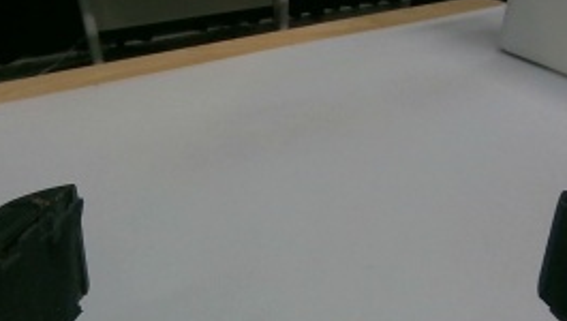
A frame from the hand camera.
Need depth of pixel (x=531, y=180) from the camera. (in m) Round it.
Estimated at 0.30 m.
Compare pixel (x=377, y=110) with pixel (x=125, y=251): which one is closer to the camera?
The closer one is pixel (x=125, y=251).
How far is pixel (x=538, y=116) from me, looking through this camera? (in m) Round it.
About 0.37 m from the camera.
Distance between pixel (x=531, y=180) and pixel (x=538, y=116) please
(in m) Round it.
Approximately 0.09 m.
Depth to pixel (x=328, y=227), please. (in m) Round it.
About 0.26 m.
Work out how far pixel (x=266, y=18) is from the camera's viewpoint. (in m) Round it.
The camera is 2.15 m from pixel (x=266, y=18).
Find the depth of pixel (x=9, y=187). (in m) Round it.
Its depth is about 0.28 m.
